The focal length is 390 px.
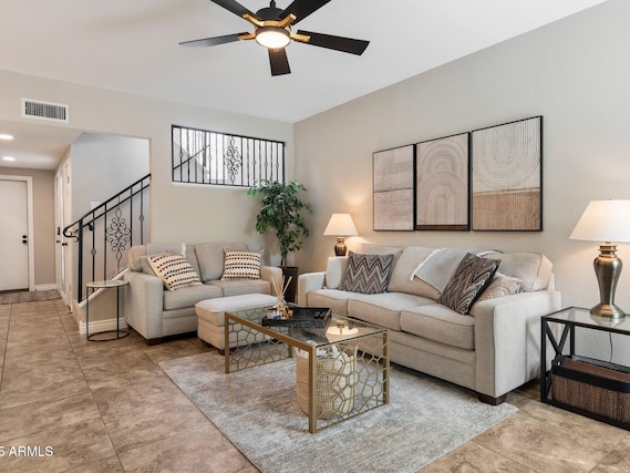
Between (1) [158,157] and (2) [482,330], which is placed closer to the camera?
(2) [482,330]

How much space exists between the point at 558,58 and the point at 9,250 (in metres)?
8.47

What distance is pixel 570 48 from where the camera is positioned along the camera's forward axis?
9.25ft

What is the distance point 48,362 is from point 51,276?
15.9 ft

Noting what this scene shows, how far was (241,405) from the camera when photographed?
2.44 meters

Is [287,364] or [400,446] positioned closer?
[400,446]

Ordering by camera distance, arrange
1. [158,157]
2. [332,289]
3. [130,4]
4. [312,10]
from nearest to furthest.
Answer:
[312,10] → [130,4] → [332,289] → [158,157]

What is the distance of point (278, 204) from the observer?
521 cm

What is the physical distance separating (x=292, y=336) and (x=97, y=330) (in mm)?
2990

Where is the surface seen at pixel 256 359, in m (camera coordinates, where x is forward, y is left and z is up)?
(3.27, 0.48, -1.02)

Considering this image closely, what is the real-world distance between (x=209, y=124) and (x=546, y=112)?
3.82 m

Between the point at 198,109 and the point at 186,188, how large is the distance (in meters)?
1.02

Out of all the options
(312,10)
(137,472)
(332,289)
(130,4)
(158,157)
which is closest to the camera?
(137,472)

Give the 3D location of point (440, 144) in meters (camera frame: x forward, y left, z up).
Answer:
(3.74, -1.20, 0.88)

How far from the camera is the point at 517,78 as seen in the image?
3.14 m

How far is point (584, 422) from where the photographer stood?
7.18 ft

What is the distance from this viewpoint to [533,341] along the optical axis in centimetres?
258

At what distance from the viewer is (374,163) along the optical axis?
14.6 feet

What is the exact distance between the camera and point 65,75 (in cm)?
399

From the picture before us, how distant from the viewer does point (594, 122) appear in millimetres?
2722

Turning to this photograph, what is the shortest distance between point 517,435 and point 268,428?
4.36ft

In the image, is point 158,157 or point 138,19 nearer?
point 138,19

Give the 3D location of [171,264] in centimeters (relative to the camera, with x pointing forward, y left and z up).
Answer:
(413, 149, -29)
